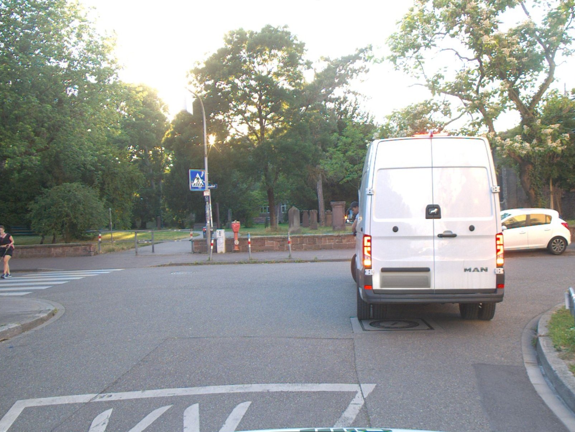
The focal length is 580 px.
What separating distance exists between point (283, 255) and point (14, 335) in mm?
14185

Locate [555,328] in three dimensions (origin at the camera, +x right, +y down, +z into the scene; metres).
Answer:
(3.33, 1.33, 7.08)

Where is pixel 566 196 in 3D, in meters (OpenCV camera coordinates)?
(18.13, -1.20, 36.95)

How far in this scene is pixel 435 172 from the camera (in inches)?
301

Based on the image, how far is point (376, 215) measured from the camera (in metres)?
7.74

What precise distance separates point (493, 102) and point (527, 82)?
7.87 feet

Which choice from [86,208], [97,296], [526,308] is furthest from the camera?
[86,208]

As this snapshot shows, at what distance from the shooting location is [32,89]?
93.0 feet

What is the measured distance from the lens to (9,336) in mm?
8630

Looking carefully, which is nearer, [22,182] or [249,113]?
[22,182]

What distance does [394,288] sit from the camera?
303 inches

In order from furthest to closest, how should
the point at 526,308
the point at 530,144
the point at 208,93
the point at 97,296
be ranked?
the point at 208,93 → the point at 530,144 → the point at 97,296 → the point at 526,308

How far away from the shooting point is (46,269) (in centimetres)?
2227

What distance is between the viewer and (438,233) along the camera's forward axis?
7.60 m

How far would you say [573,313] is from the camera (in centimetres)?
792

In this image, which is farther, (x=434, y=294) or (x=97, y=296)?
(x=97, y=296)

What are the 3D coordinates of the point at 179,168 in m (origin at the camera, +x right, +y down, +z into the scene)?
(-12.28, -5.13, 66.80)

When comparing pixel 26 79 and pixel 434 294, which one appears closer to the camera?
pixel 434 294

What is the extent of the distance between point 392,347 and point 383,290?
2.99ft

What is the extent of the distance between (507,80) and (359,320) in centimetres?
1582

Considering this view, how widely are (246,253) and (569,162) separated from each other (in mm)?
18957

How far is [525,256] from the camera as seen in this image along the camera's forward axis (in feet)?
64.0

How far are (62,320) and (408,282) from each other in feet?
20.1
